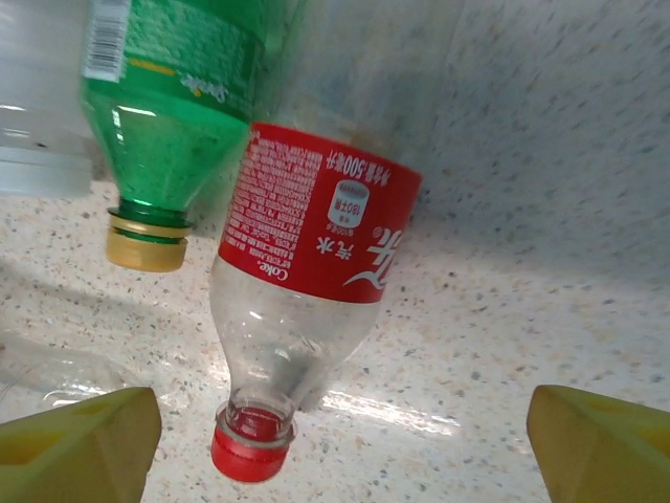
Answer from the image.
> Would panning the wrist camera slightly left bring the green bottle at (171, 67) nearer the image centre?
yes
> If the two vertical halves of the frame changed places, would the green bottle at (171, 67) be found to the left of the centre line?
no
